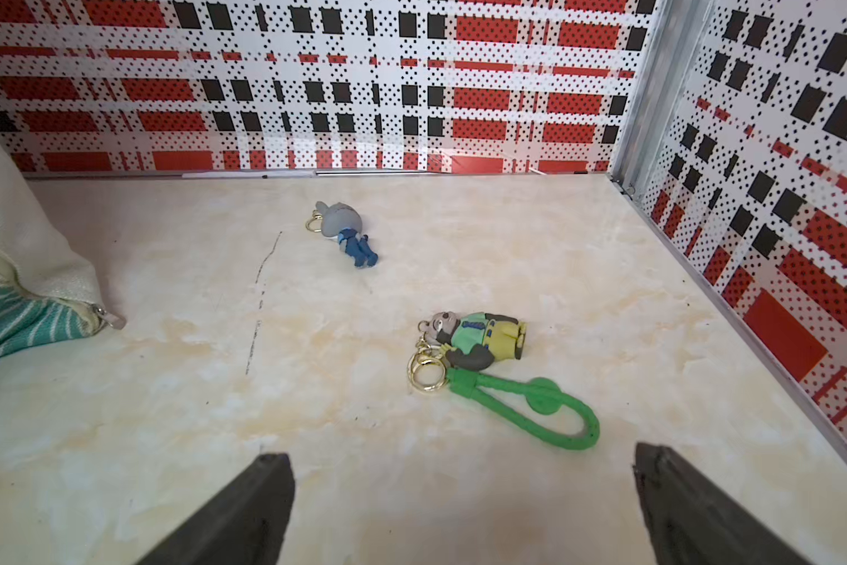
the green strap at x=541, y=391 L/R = right
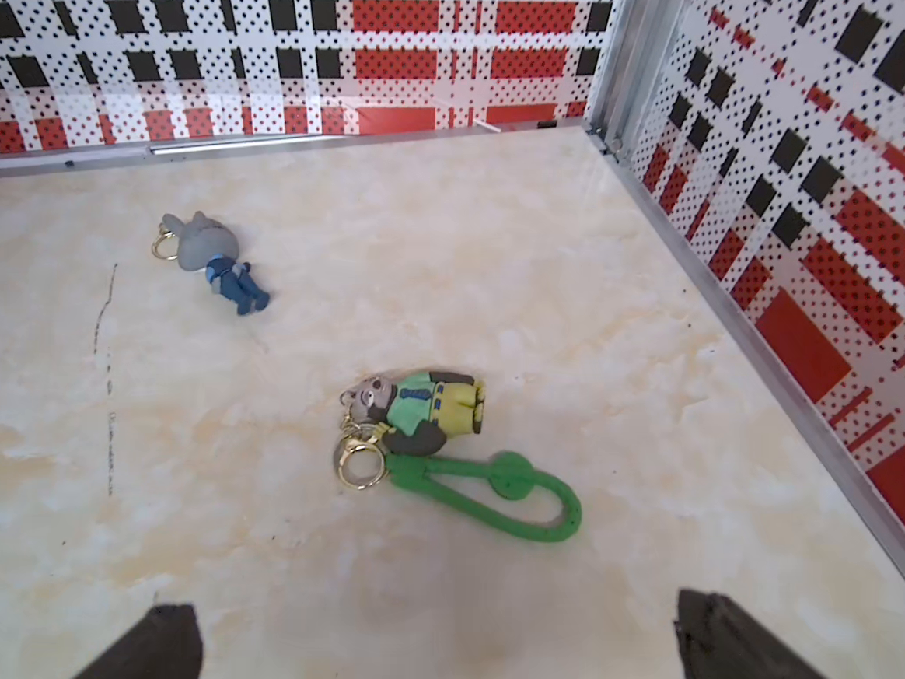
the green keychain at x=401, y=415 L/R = left
